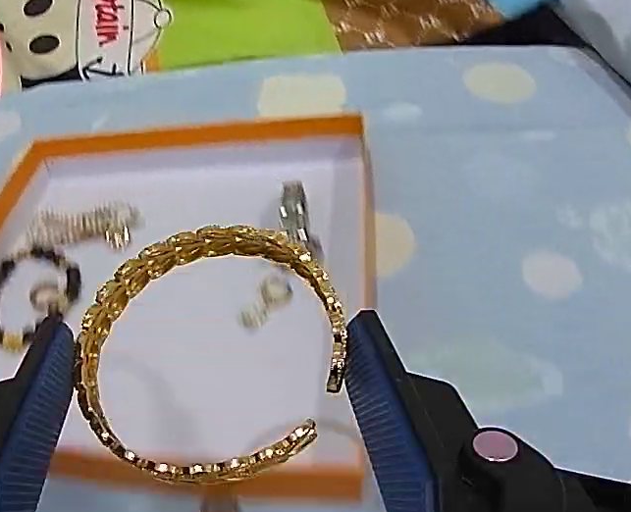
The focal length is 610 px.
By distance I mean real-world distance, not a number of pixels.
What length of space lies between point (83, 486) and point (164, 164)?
204 mm

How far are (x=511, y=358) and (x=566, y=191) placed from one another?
0.371 feet

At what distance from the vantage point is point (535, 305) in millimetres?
267

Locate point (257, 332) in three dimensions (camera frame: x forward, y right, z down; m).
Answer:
(0.274, -0.026, 0.034)

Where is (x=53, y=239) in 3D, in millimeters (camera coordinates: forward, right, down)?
(323, -147, -7)

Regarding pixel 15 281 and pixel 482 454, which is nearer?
pixel 482 454

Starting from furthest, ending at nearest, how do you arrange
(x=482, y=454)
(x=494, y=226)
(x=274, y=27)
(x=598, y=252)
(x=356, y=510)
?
(x=274, y=27) → (x=494, y=226) → (x=598, y=252) → (x=356, y=510) → (x=482, y=454)

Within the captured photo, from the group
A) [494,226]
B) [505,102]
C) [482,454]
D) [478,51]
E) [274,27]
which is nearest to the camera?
[482,454]

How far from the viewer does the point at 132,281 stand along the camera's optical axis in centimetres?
13.2

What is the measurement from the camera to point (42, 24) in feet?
1.529

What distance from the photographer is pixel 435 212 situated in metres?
0.316

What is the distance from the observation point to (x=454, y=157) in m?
0.344

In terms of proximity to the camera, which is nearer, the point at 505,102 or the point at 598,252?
the point at 598,252

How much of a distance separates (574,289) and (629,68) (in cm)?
18.5

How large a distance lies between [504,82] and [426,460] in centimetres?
36.1

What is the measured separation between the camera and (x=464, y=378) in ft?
0.809

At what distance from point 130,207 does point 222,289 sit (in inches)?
3.20

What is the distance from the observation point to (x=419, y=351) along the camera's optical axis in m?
0.258

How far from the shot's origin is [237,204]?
0.336 metres

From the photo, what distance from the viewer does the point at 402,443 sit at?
92 mm

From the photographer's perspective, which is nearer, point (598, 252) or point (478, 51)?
point (598, 252)

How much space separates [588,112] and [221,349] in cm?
27.3

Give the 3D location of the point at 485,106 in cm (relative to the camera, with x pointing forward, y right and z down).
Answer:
(37.7, 11.2, -9.3)
